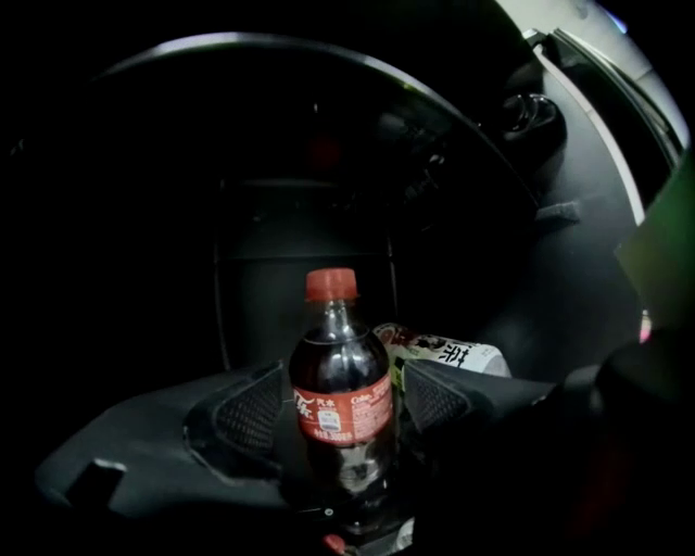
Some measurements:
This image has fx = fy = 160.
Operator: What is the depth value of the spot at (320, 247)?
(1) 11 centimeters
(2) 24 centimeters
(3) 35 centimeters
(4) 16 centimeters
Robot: (2) 24 centimeters
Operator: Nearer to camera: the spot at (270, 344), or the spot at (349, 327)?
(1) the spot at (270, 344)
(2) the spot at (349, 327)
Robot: (2) the spot at (349, 327)
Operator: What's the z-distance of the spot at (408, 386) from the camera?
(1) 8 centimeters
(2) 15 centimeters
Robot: (1) 8 centimeters
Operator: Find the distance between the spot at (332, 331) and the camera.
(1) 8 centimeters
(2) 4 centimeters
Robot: (1) 8 centimeters
